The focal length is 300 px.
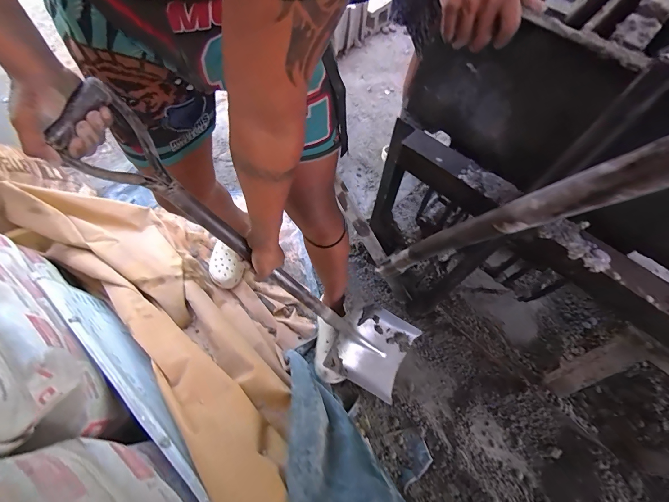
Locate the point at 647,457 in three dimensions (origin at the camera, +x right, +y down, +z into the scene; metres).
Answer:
(0.850, 0.561, 0.839)

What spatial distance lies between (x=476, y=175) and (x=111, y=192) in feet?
4.458

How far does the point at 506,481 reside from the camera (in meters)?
0.879

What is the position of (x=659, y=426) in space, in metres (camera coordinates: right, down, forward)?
(0.932, 0.503, 0.885)

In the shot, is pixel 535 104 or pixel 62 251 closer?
pixel 535 104

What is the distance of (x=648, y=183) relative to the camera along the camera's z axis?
271 mm

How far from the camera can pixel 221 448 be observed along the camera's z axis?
1.774 ft

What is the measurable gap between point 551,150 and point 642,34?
0.542 feet

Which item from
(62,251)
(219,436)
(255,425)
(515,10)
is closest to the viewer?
(515,10)

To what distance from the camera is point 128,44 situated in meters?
0.401

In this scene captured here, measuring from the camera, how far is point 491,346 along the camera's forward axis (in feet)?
3.320

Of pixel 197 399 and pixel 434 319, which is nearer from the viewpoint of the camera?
pixel 197 399

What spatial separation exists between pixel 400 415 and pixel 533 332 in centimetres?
58.3

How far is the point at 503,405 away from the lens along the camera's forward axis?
966 millimetres

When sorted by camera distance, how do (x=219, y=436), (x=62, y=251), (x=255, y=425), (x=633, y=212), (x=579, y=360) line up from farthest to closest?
(x=579, y=360) > (x=62, y=251) > (x=255, y=425) > (x=219, y=436) > (x=633, y=212)

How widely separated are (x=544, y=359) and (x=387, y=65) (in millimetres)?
1703

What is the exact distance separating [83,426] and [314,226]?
1.761ft

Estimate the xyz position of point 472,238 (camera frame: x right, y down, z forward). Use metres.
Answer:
(0.227, -0.021, 0.505)

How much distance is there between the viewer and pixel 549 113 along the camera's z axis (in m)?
0.467

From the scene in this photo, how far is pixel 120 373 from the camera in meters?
0.594

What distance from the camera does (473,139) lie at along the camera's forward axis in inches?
23.32

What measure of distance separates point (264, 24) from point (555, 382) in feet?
3.795
